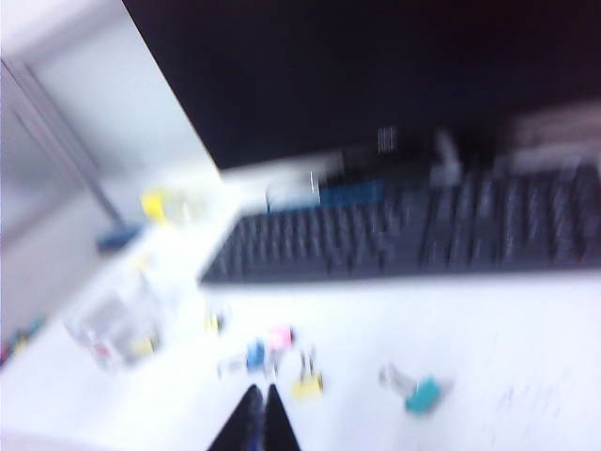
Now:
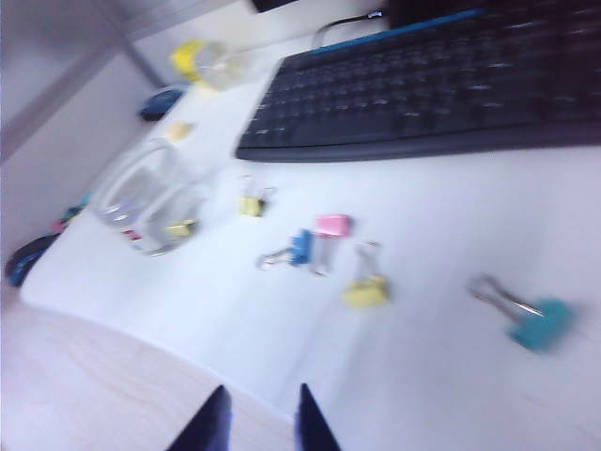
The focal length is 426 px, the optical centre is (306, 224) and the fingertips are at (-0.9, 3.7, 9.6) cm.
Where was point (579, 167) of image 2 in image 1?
[444, 293]
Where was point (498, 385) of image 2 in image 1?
[397, 442]
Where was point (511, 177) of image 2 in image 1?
[403, 299]
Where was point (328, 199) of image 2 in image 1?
[276, 317]
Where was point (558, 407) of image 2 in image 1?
out of view
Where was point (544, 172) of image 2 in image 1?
[423, 296]
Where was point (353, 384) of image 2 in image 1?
out of view
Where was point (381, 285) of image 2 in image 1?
[317, 381]
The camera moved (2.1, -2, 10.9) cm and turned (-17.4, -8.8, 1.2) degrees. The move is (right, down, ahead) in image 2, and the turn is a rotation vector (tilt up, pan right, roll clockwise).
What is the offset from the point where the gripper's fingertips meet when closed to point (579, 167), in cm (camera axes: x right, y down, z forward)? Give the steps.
Same point in image 1: (444, 293)
Lens distortion: small
With the camera's turn undone = (444, 293) rotated by (17.4, 8.8, -1.2) degrees = (521, 159)
Parallax in x = 521 − 579 = -58 px
Pixels from centre = 521 − 306 = 215 px
Depth = (focal length × move right − pixels from centre × move ahead) ÷ parallax = (426 × 2.1 − 215 × 10.9) ÷ (-58) = (894.6 − 2343.5) ÷ (-58) = -1448.9 ÷ (-58) = 25.0 cm
Right of the camera = (x − centre x) × depth ÷ focal length = (579 − 306) × 25.0 ÷ 426 = 16.0 cm
Down from the camera = (y − centre y) × depth ÷ focal length = (167 − 224) × 25.0 ÷ 426 = -3.3 cm
Offset = (right, down, depth) − fingertips = (16.0, -3.3, 25.0) − (-0.9, 3.7, 9.6) = (16.9, -7.0, 15.4) cm
Between the fingers? no
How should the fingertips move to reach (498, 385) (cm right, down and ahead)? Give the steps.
Same point in image 1: (397, 442)
Lens distortion: small
With the camera's turn undone = (397, 442) rotated by (17.4, 8.8, -1.2) degrees = (459, 300)
Parallax in y = 300 − 385 = -85 px
Pixels from centre = 300 − 224 = 76 px
Depth = (focal length × move down − pixels from centre × move ahead) ÷ parallax = (426 × (-2) − 76 × 10.9) ÷ (-85) = (-852 − 828.4) ÷ (-85) = -1680.4 ÷ (-85) = 19.8 cm
Right of the camera = (x − centre x) × depth ÷ focal length = (498 − 306) × 19.8 ÷ 426 = 8.9 cm
Down from the camera = (y − centre y) × depth ÷ focal length = (385 − 224) × 19.8 ÷ 426 = 7.5 cm
Offset = (right, down, depth) − fingertips = (8.9, 7.5, 19.8) − (-0.9, 3.7, 9.6) = (9.8, 3.8, 10.2) cm
Between the fingers? no
